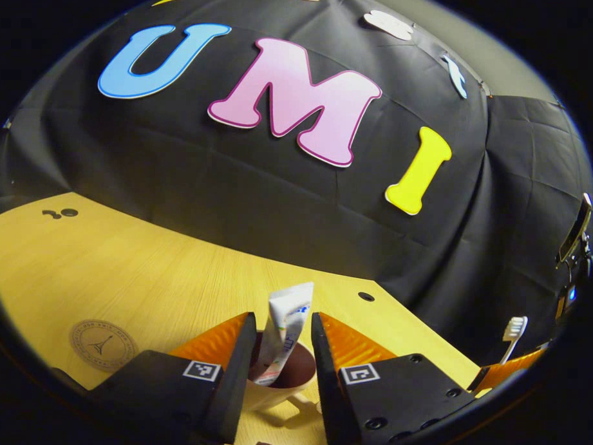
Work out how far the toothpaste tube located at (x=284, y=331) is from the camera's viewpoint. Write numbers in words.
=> Thirteen centimetres.
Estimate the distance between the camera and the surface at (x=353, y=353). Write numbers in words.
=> Eight centimetres.
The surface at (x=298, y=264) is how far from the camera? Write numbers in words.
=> Fifty-nine centimetres.
